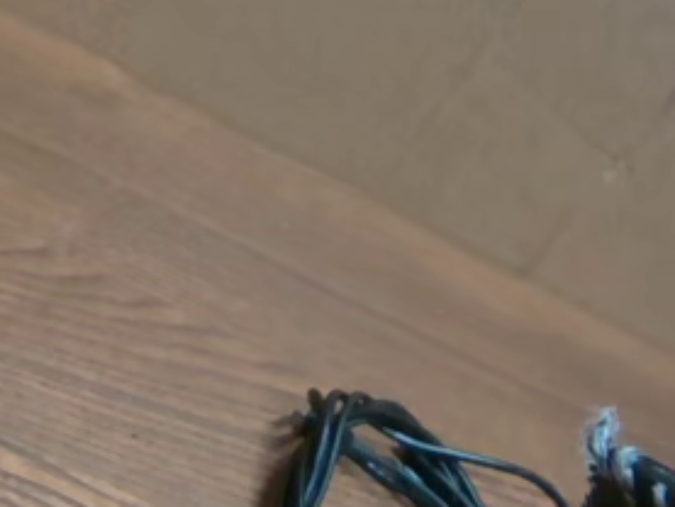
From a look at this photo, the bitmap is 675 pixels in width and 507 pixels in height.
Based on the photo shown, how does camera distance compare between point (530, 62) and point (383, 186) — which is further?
point (383, 186)

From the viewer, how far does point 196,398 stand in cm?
36.0

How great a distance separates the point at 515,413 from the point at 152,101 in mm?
326

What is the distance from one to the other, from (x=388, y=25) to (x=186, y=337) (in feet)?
0.999

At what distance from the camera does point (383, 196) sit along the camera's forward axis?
0.652 m

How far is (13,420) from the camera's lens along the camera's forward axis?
0.958ft

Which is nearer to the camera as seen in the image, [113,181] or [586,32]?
[113,181]

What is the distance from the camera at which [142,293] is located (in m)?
0.394

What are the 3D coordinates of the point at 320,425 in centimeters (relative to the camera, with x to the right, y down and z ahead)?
(-0.9, 7.2, 34.3)

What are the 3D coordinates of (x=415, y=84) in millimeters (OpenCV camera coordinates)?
(57, -128, 606)

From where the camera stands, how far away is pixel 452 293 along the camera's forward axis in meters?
0.591

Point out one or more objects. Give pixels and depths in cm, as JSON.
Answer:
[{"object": "coil", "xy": [369, 505], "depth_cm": 37.1}]

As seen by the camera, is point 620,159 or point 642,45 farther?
point 620,159

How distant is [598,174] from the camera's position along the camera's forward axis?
0.654 meters

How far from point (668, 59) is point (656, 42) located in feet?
0.056

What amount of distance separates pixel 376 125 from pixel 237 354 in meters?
0.276

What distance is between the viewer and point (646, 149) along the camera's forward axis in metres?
0.646

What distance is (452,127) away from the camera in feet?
2.052
